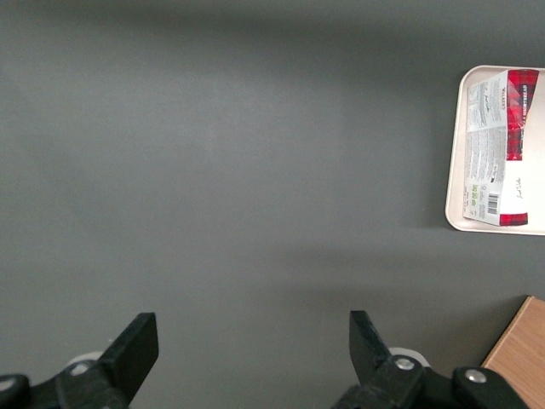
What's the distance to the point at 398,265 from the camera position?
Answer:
I'd say 22.3 inches.
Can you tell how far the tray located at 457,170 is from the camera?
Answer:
That's 21.5 inches.
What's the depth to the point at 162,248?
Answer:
About 22.6 inches.
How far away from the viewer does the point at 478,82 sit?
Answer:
Somewhere near 20.8 inches.
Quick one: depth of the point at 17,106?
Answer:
About 21.7 inches from the camera.
